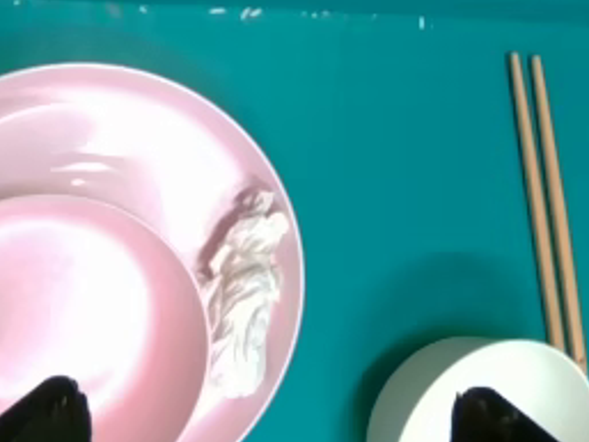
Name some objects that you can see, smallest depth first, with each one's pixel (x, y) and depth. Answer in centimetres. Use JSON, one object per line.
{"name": "wooden chopstick", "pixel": [535, 188], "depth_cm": 39.3}
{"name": "wooden chopstick", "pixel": [560, 221], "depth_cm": 39.9}

